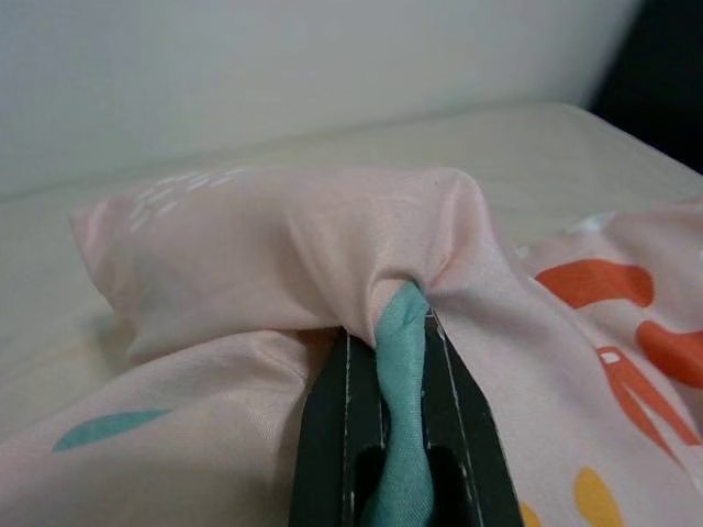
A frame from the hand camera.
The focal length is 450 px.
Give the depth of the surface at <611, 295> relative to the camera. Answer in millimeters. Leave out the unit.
189

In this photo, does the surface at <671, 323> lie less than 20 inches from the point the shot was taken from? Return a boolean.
true

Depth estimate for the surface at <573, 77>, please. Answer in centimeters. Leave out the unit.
100.3

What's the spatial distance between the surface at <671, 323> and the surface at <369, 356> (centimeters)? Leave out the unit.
15.8

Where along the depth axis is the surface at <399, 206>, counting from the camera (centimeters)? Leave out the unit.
10.6

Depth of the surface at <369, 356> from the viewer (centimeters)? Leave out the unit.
8.1

